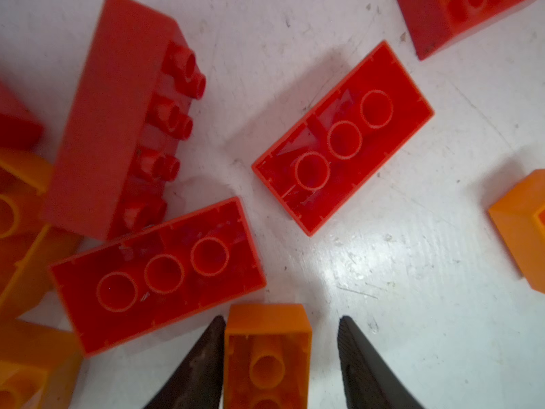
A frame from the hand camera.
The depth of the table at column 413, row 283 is 11 cm.
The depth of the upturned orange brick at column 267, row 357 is 9 cm.
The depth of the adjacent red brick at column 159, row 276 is 8 cm.
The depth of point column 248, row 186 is 10 cm.
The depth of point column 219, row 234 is 8 cm.
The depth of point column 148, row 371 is 10 cm.
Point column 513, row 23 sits 11 cm from the camera.
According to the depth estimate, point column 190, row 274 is 8 cm from the camera.
